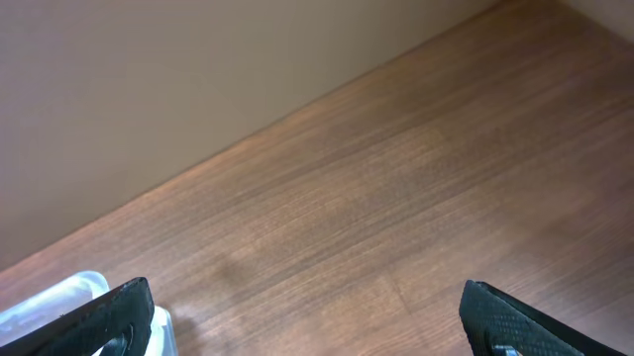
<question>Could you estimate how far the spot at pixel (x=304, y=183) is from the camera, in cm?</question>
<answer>~47.0 cm.</answer>
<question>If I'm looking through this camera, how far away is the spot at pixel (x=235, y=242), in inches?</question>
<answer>~17.6 in.</answer>
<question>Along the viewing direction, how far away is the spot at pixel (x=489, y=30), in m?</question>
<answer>~0.536 m.</answer>
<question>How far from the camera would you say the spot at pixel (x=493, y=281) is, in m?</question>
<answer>~0.363 m.</answer>
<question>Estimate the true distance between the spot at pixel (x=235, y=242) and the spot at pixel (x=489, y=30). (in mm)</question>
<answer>~536 mm.</answer>
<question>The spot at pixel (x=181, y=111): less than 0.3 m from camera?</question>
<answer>No.</answer>
